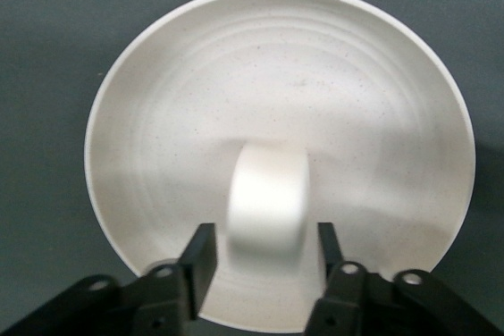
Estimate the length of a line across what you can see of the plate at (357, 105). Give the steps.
True size ≈ 18.9 cm
Endpoints: (104, 232), (448, 72)
Apparent size = √((448 - 104)² + (232 - 72)²) = 379 px
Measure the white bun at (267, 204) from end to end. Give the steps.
True size ≈ 5.2 cm
Endpoints: (262, 254), (274, 148)
Apparent size = √((274 - 262)² + (254 - 148)²) = 107 px
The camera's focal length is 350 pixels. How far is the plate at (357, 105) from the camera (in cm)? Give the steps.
Distance = focal length × true size / apparent size = 350 × 18.9 / 379 = 17.5 cm
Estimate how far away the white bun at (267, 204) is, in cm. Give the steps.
Distance = focal length × true size / apparent size = 350 × 5.2 / 107 = 17.0 cm
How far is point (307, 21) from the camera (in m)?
0.163
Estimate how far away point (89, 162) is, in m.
0.172
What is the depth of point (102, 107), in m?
0.165
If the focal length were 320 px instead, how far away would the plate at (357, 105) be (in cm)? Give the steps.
Distance = focal length × true size / apparent size = 320 × 18.9 / 379 = 16.0 cm
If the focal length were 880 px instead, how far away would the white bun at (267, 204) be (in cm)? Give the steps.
Distance = focal length × true size / apparent size = 880 × 5.2 / 107 = 42.8 cm
